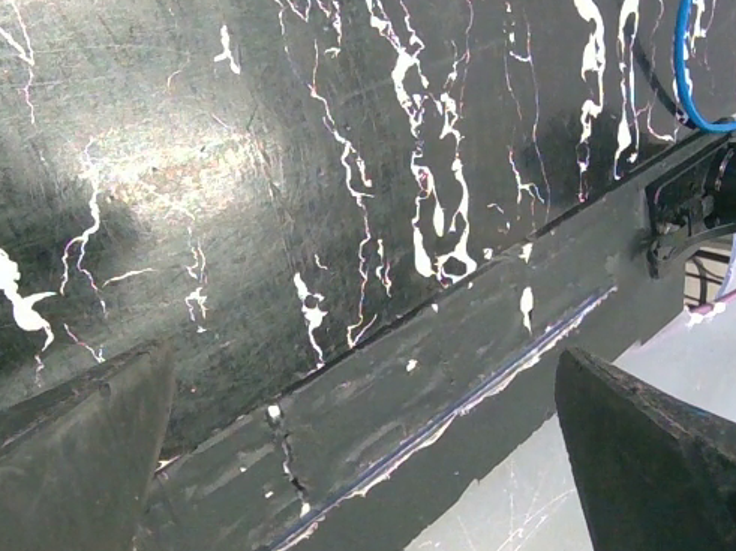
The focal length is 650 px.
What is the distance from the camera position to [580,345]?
41.1 centimetres

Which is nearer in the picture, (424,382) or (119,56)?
(119,56)

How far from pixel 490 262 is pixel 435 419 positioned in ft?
0.286

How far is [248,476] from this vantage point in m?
0.267

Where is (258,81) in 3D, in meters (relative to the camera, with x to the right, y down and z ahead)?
(-0.039, -0.069, 0.232)

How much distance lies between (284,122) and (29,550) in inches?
7.16

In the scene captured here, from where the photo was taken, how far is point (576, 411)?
13.4 cm

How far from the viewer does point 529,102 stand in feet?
1.087

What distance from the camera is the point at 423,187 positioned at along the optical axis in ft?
0.966

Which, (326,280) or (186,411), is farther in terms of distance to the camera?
(326,280)

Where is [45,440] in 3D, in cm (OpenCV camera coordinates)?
(-4.6, 2.3, 9.1)

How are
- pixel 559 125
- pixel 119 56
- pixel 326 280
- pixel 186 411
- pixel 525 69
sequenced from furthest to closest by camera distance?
1. pixel 559 125
2. pixel 525 69
3. pixel 326 280
4. pixel 186 411
5. pixel 119 56

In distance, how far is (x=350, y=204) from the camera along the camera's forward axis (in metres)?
0.269

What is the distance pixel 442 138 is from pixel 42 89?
0.169m

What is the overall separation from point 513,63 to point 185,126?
175mm

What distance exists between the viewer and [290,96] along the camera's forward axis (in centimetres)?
24.1

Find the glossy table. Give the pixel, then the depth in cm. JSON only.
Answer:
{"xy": [200, 214], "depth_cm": 22.8}

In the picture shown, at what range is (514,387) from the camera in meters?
0.371
